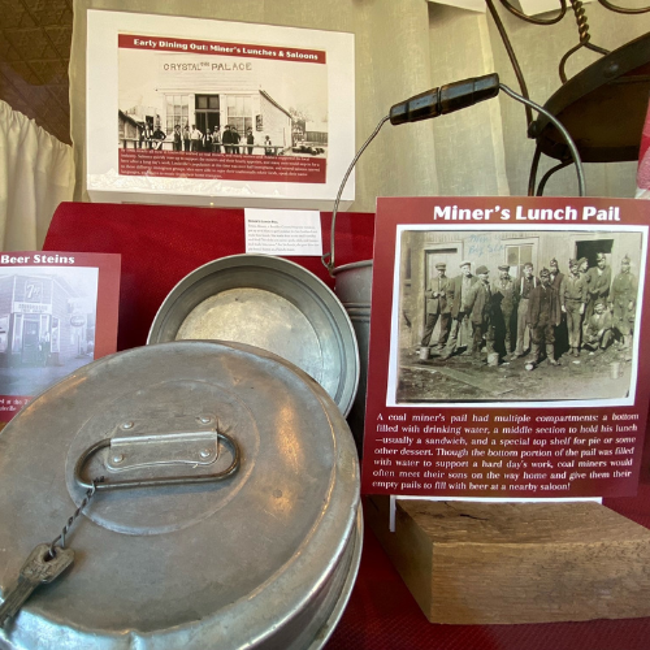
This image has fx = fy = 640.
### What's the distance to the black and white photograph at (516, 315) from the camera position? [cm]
39.8 cm

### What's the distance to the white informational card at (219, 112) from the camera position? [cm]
71.2 cm

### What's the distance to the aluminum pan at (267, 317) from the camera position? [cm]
53.4 cm

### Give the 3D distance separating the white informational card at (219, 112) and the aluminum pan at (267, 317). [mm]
299 mm

